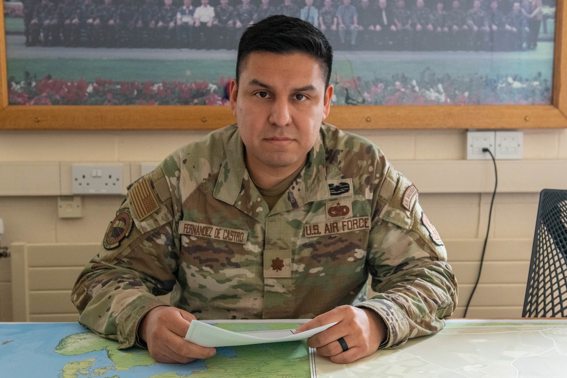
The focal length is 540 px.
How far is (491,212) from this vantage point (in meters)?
2.07

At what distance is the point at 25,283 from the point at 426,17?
1.74 m

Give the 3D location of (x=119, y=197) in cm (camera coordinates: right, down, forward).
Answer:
(-61, 3, 198)

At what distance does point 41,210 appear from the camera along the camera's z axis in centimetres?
196

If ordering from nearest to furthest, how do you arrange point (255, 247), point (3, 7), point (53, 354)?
point (53, 354)
point (255, 247)
point (3, 7)

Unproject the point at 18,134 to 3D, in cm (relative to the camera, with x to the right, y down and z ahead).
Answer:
(-95, -20, 193)

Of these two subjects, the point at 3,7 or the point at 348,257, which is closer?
the point at 348,257

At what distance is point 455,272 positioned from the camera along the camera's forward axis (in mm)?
2067

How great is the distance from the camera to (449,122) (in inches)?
78.5

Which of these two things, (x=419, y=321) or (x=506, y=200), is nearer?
(x=419, y=321)

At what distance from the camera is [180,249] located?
1.39 meters

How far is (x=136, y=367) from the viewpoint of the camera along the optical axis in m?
0.95

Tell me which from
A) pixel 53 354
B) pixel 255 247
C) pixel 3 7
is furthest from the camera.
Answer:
pixel 3 7

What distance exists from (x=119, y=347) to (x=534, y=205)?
5.55ft

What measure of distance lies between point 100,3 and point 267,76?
0.93 metres

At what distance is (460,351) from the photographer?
1.03 metres

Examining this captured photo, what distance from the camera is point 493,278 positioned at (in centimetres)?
206

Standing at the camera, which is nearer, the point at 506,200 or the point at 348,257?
the point at 348,257

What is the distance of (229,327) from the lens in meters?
1.15

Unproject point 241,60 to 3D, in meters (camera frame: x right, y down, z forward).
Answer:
(-0.11, -0.32, 1.37)

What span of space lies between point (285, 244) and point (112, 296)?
434 millimetres

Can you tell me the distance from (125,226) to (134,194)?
0.10 metres

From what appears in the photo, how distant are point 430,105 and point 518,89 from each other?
34 centimetres
